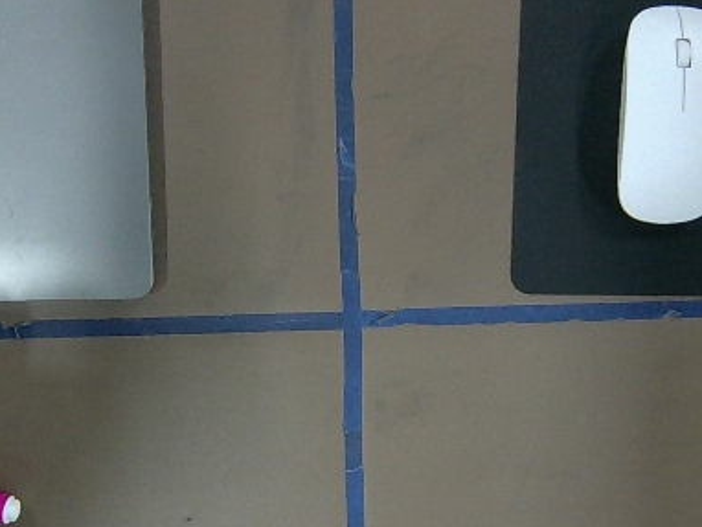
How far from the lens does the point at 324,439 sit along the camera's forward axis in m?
0.47

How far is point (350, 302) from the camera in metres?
0.47

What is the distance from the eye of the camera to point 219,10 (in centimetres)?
45.9

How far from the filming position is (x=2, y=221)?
0.45 meters

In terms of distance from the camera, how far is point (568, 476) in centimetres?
48.1

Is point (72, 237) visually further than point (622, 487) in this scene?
No

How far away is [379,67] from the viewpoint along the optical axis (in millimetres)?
465

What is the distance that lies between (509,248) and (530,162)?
0.05 m

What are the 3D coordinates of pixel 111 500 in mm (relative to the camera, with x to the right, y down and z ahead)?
(-134, 132, 466)

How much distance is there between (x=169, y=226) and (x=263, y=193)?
0.176 feet

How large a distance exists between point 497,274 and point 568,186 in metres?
0.06

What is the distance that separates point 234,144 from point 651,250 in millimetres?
235

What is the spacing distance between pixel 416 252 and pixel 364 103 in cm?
8.5

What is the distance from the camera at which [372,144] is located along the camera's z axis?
467 mm

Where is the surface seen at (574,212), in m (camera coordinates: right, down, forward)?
(0.122, -0.028, 0.474)

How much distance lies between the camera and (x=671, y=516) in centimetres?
48.5

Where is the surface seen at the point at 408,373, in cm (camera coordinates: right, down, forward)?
(3.2, 6.1, 47.3)

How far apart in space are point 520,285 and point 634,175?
0.08 metres

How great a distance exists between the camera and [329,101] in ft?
1.52
